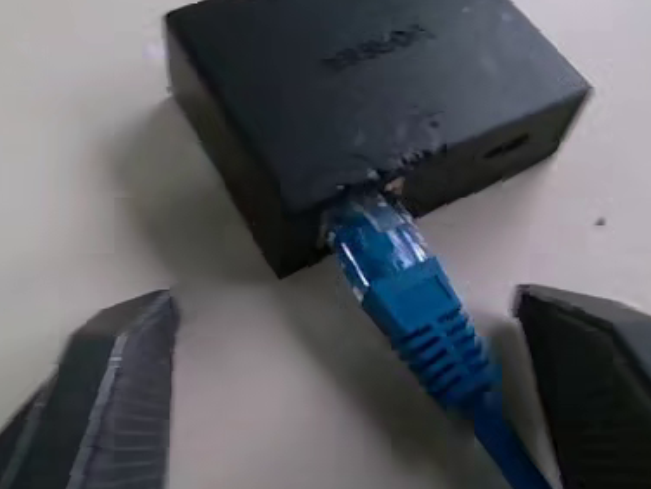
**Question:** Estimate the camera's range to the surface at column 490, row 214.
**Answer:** Roughly 12.1 cm.

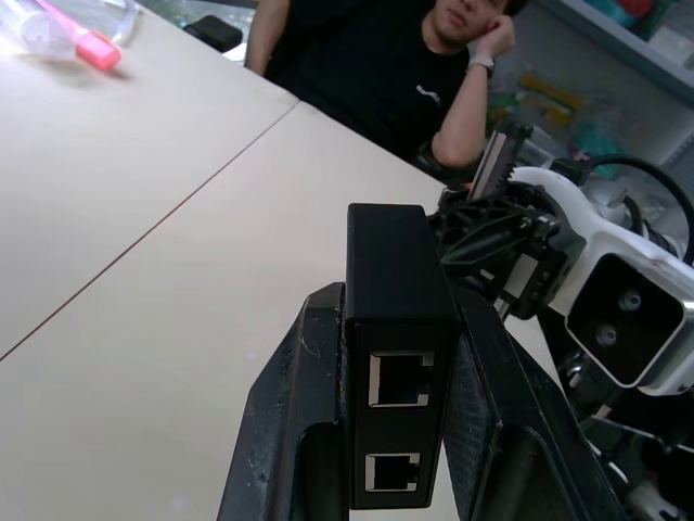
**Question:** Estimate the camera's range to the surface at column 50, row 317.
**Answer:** Roughly 22.2 cm.

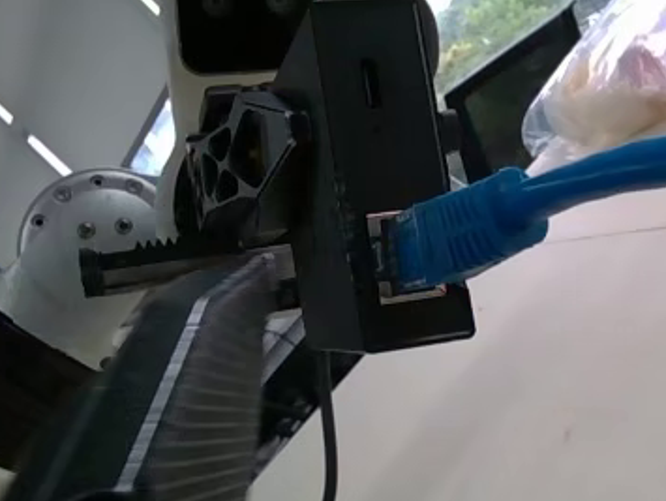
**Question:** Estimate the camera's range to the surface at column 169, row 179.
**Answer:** Roughly 21.6 cm.

